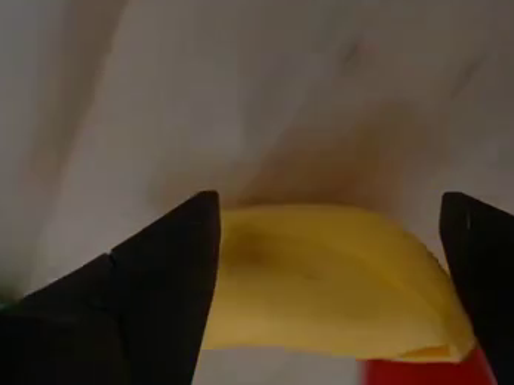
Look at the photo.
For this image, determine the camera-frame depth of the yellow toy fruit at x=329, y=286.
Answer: Around 4 inches
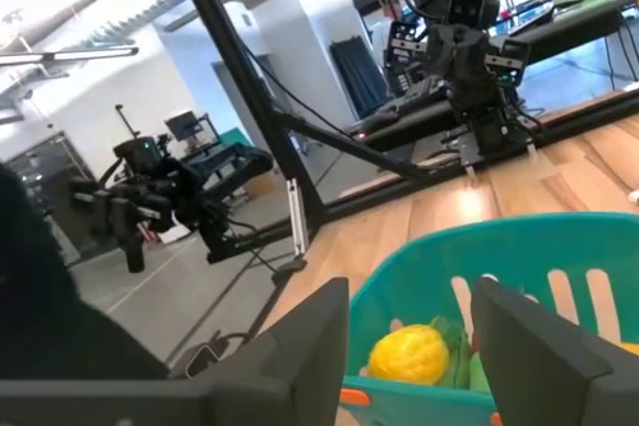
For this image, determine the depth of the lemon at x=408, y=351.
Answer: Around 11 inches
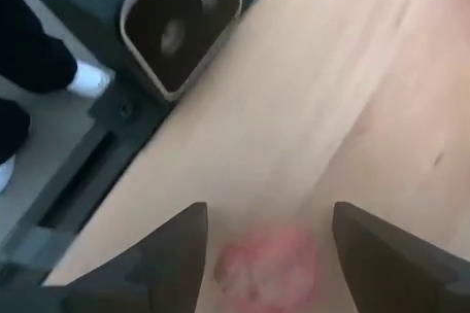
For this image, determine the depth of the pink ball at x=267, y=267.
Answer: Around 4 inches
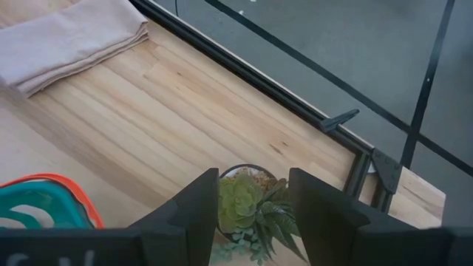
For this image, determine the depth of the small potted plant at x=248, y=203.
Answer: Around 11 inches
